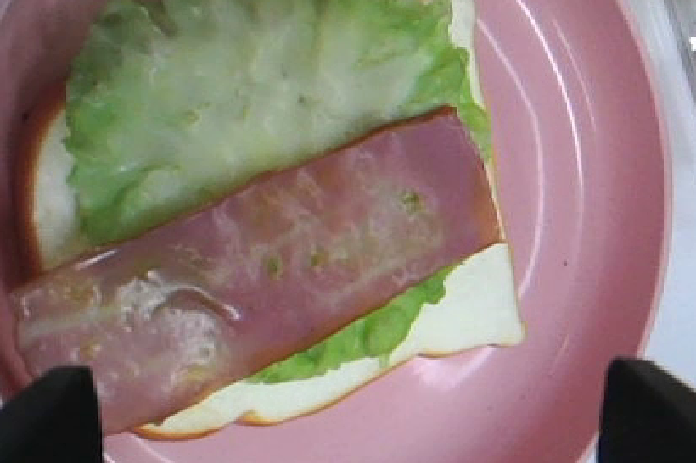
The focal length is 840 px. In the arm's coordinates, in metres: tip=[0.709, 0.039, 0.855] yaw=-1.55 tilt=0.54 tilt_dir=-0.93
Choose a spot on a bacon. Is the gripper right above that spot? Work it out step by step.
Bacon: at (257, 267)
Spot straight below the gripper: (179, 315)
Offset right in the image ≈ 0.019 m
Offset up in the image ≈ 0.012 m
Image right, in the arm's axes = (cos(yaw), sin(yaw)) = (cos(-1.55), sin(-1.55)) = (0.021, -1.000)
Image up, in the arm's axes = (-sin(yaw), cos(yaw)) = (1.000, 0.021)
Move = offset right · image right + offset up · image up = 0.019 · (0.021, -1.000) + 0.012 · (1.000, 0.021) = (0.012, -0.019) m
Goal = tip + move = (0.709, 0.039) + (0.012, -0.019) = (0.721, 0.020) m
Distance to move = √(0.012² + (-0.019)²) = 0.022 m
Lined up (within 0.02 m)? 0.022 ≥ 0.02, so no
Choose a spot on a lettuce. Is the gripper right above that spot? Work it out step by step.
Lettuce: at (241, 70)
Spot straight below the gripper: (179, 315)
Offset right in the image ≈ 0.016 m
Offset up in the image ≈ 0.059 m
Image right, in the arm's axes = (cos(yaw), sin(yaw)) = (cos(-1.55), sin(-1.55)) = (0.021, -1.000)
Image up, in the arm's axes = (-sin(yaw), cos(yaw)) = (1.000, 0.021)
Move = offset right · image right + offset up · image up = 0.016 · (0.021, -1.000) + 0.059 · (1.000, 0.021) = (0.059, -0.015) m
Goal = tip + move = (0.709, 0.039) + (0.059, -0.015) = (0.768, 0.024) m
Distance to move = √(0.059² + (-0.015)²) = 0.061 m
Lined up (within 0.02 m)? 0.061 ≥ 0.02, so no
